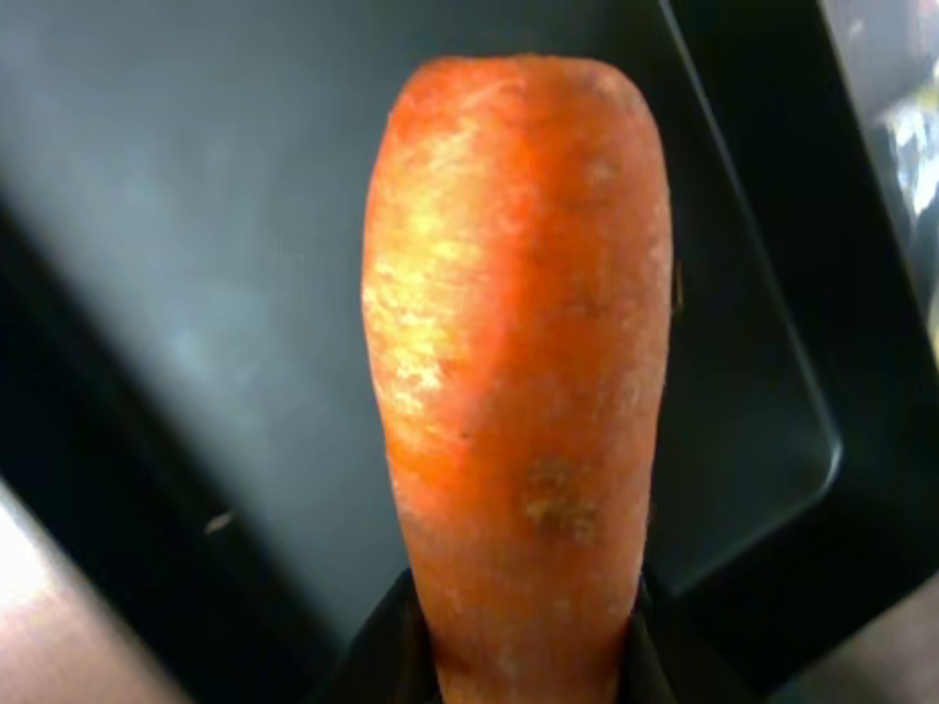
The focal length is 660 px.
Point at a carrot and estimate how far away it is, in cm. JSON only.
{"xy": [516, 287], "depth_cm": 5.7}
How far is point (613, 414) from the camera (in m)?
0.06
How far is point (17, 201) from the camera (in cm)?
14.0
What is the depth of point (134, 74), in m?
0.14
